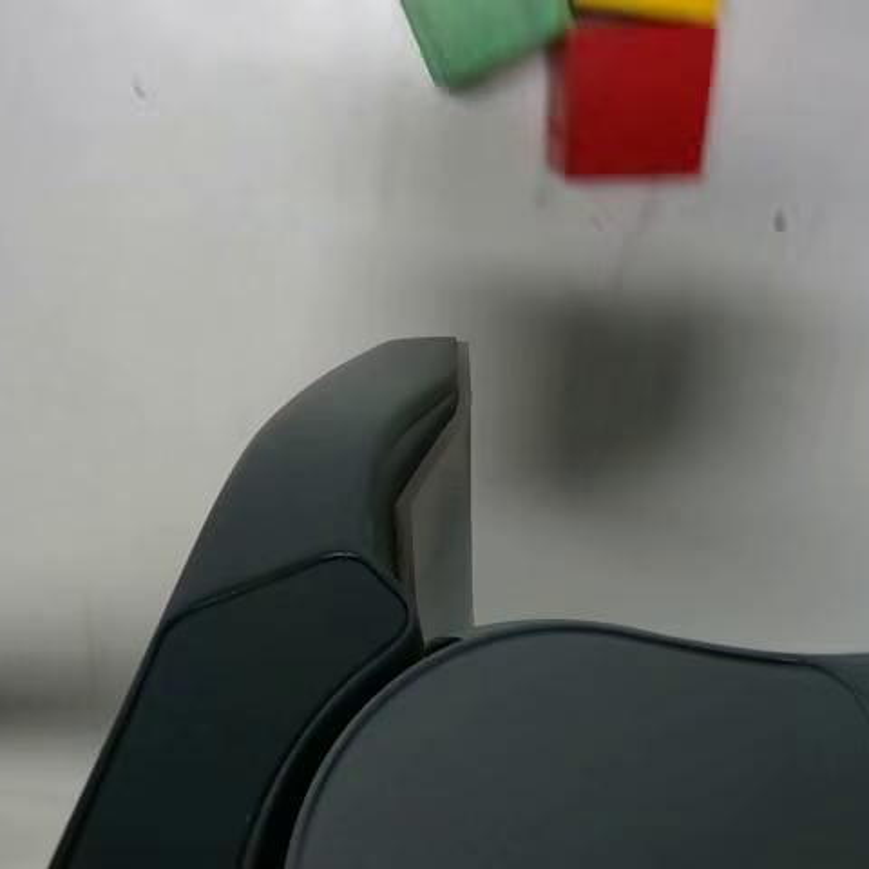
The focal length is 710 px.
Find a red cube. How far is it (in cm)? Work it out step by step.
Pixel: (627, 80)
Endpoints: (551, 96), (709, 102)
Apparent size = sqrt((709 - 551)^2 + (102 - 96)^2) = 158 px
Real size ≈ 5.0 cm
Distance = focal length * real size / apparent size = 710 * 5.0 / 158 = 22.5 cm
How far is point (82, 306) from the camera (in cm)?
25.7
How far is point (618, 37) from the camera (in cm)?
21.2
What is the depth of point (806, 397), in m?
0.286
